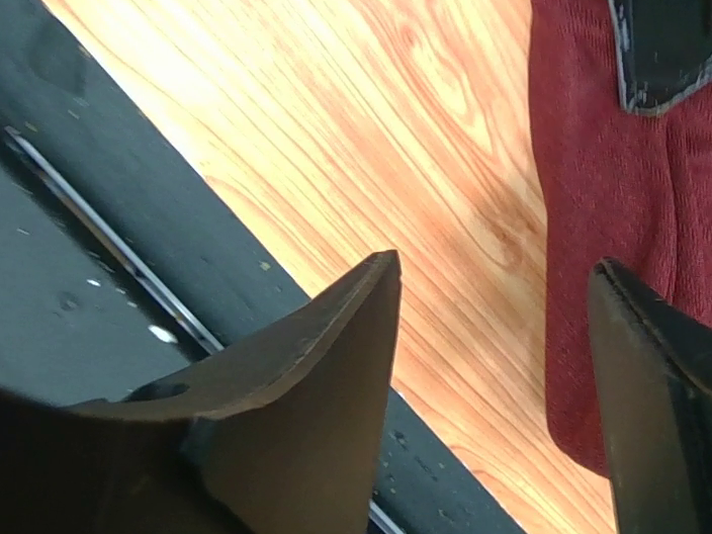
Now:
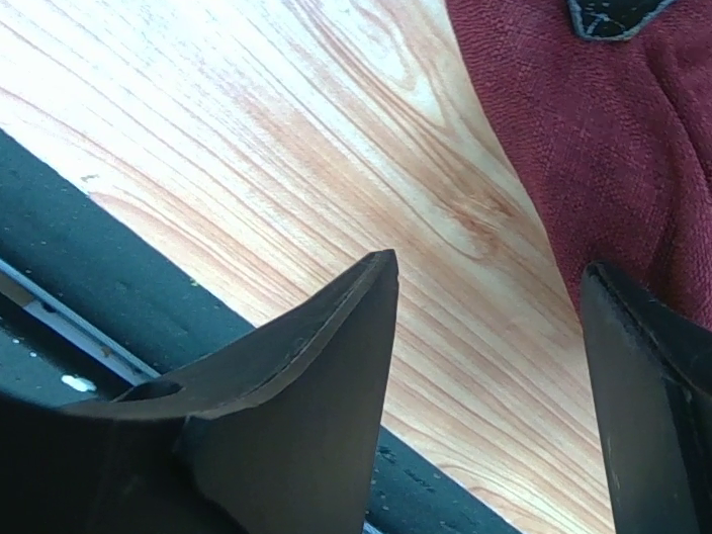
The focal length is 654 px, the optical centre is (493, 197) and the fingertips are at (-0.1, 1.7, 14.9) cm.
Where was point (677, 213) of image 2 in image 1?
[646, 257]
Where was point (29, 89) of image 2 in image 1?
[176, 89]
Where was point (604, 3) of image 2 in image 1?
[645, 82]
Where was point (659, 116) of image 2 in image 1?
[658, 183]
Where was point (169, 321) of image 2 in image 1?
[236, 296]
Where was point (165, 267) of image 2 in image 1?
[248, 246]
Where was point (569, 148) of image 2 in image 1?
[589, 181]
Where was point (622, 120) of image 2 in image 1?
[629, 176]
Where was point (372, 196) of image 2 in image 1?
[428, 204]
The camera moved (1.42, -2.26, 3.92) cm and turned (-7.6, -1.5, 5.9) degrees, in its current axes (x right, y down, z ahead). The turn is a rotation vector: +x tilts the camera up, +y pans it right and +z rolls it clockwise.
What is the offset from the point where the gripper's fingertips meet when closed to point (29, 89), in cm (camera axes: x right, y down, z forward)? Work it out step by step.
Same point in image 1: (176, 89)
Lens distortion: small
Corrected for the turn = (176, 89) rotated by (7.6, 1.5, -5.9) degrees = (174, 33)
Parallax in x = 174 - 29 = 145 px
Pixels from centre = 174 - 493 = -319 px
Depth = (focal length * move right - pixels from centre * move ahead) / parallax = (654 * 1.42 - (-319) * 3.92) / 145 = (928.68 - (-1250.48)) / 145 = 2179.16 / 145 = 15.0 cm
Right of the camera: about -10.8 cm
Down from the camera: about -2.5 cm
From the fingertips = (right, down, depth) - fingertips = (-10.8, -2.5, 15.0) - (-0.1, 1.7, 14.9) = (-10.7, -4.2, 0.1) cm
Between the fingers? no
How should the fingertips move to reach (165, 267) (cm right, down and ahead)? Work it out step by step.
Same point in image 1: (248, 246)
Lens distortion: small
Corrected for the turn = (248, 246) rotated by (7.6, 1.5, -5.9) degrees = (270, 183)
Parallax in x = 270 - 165 = 105 px
Pixels from centre = 270 - 493 = -223 px
Depth = (focal length * move right - pixels from centre * move ahead) / parallax = (654 * 1.42 - (-223) * 3.92) / 105 = (928.68 - (-874.16)) / 105 = 1802.84 / 105 = 17.2 cm
Right of the camera = (x - centre x) * depth / focal length = (165 - 493) * 17.2 / 654 = -8.6 cm
Down from the camera = (y - centre y) * depth / focal length = (267 - 197) * 17.2 / 654 = 1.8 cm
From the fingertips = (right, down, depth) - fingertips = (-8.6, 1.8, 17.2) - (-0.1, 1.7, 14.9) = (-8.5, 0.1, 2.3) cm
Between the fingers? no
